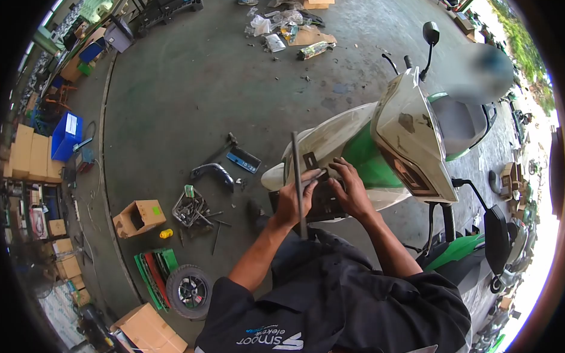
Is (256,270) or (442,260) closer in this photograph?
(256,270)

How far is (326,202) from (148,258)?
1499 mm

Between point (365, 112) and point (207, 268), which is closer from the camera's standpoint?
point (365, 112)

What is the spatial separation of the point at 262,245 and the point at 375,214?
0.27 m

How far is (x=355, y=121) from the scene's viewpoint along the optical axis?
57.4 cm

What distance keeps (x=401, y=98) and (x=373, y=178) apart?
0.27 meters

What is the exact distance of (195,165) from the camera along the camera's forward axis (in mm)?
1403

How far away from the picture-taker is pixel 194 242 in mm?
1351

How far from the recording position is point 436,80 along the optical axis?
67.00 inches

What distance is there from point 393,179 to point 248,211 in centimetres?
110.3

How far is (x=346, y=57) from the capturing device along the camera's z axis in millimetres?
1544

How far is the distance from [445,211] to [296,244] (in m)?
0.52

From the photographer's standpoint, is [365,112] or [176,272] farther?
[176,272]

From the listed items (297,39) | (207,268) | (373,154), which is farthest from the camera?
(297,39)

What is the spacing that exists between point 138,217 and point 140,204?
11.6 cm

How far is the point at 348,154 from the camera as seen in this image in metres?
0.56

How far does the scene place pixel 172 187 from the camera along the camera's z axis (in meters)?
1.38

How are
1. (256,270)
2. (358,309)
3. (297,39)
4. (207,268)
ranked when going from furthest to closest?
1. (297,39)
2. (207,268)
3. (256,270)
4. (358,309)

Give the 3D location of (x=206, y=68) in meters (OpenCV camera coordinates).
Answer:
(-0.742, -1.050, 1.467)

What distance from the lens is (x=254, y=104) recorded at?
4.698 ft

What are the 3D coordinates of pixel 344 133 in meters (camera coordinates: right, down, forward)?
(0.208, -0.146, 0.586)

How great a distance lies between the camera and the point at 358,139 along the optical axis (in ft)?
1.80

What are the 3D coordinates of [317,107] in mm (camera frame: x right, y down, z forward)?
(297, -588, 1476)
